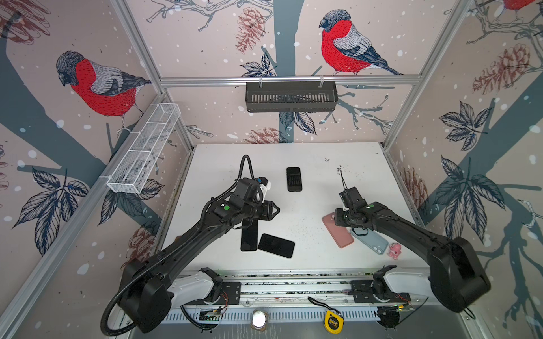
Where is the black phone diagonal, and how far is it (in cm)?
(294, 183), 105.3 cm
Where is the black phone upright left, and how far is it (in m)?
(249, 238), 0.878 m
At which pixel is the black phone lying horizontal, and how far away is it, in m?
(276, 248), 0.832 m
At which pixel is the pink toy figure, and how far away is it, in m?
(394, 252), 0.815 m
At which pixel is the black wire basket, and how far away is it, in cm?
(262, 97), 95.6 cm
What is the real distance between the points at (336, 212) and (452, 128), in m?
0.538
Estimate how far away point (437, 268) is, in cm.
42.8
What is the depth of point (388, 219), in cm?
57.0
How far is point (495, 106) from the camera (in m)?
0.613
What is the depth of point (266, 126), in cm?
118.7
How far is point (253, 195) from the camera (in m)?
0.630
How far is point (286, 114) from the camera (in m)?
1.123
